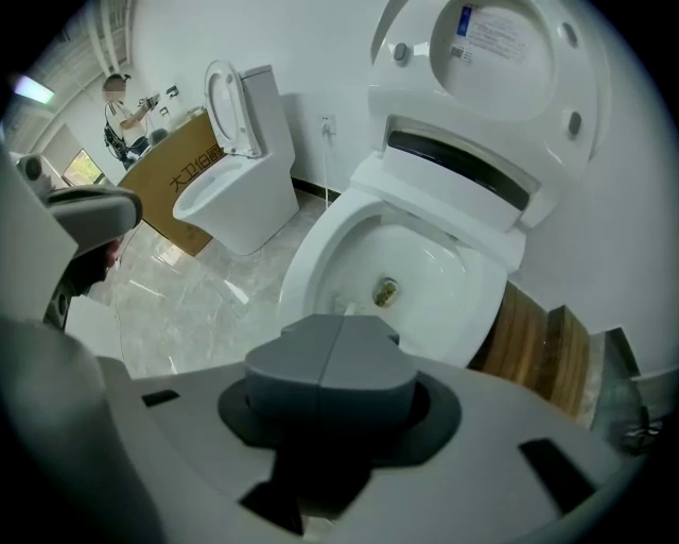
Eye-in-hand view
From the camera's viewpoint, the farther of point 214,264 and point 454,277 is point 214,264.
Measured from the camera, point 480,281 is 238 millimeters away.
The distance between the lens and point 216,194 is 456 millimeters.
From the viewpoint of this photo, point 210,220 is 512 millimeters away.
